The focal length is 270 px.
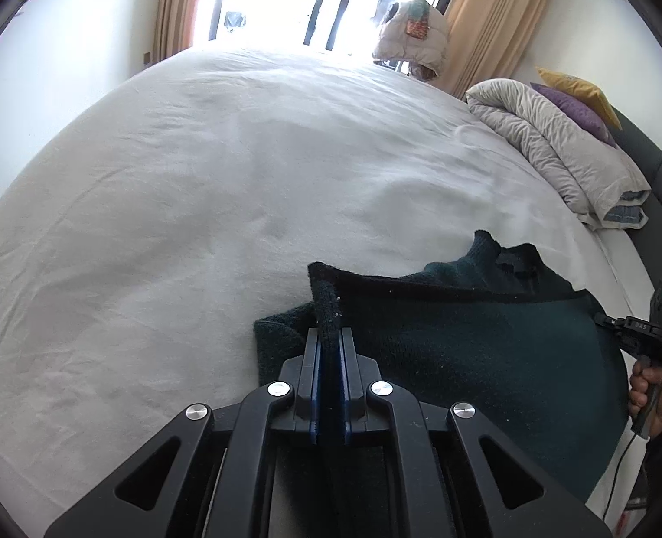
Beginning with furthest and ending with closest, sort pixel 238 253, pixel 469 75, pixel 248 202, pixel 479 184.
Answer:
pixel 469 75, pixel 479 184, pixel 248 202, pixel 238 253

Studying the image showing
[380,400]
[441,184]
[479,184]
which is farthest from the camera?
[479,184]

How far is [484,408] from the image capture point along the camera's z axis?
0.419 feet

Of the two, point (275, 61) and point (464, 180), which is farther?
point (275, 61)

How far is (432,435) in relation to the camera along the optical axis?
61mm

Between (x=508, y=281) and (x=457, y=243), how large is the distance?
0.219 feet

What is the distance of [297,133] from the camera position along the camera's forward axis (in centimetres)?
27.9

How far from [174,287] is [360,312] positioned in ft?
0.352

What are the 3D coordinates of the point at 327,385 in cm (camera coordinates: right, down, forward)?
(-0.1, 5.1, 10.8)

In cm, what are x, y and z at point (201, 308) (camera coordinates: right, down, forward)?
(-7.0, 2.1, 13.0)

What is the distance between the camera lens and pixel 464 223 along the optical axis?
0.890 ft

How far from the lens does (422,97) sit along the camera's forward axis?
2.434 ft

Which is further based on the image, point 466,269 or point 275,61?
point 275,61

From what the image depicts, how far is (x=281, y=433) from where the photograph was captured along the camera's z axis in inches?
2.47

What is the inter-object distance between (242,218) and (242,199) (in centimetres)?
2.1

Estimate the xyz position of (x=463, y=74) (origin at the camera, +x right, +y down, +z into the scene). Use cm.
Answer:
(115.9, -170.4, 163.9)

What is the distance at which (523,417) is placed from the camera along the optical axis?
0.412ft

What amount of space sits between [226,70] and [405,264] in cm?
52.5

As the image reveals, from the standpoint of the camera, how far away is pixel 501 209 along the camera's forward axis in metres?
0.344

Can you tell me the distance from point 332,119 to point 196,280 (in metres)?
0.310

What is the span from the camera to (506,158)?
1.969 feet

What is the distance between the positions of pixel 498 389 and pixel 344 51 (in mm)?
2606

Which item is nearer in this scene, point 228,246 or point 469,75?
point 228,246
